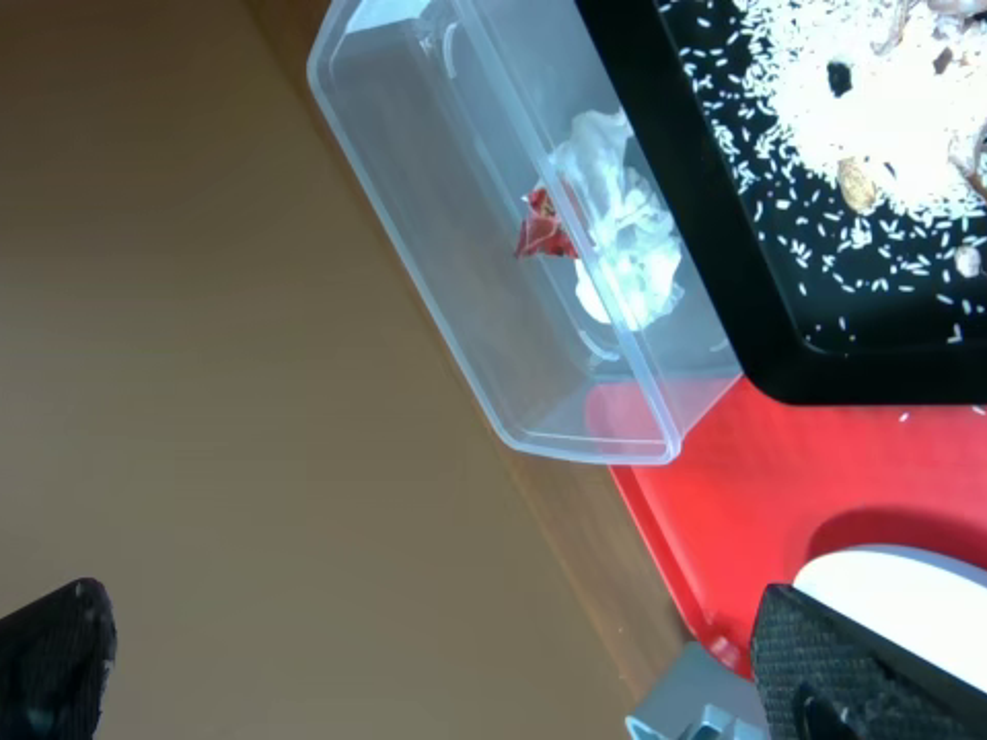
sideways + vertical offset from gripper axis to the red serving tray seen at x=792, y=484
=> Right: 0.237 m, then down: 0.181 m.
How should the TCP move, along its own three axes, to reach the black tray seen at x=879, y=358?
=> Right: 0.229 m, then down: 0.066 m, then forward: 0.242 m.
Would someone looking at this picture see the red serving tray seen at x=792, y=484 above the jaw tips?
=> Yes.
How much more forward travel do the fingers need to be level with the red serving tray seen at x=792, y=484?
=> 0.297 m.
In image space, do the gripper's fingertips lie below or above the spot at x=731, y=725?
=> Above.
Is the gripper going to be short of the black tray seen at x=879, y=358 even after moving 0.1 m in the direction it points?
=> Yes.
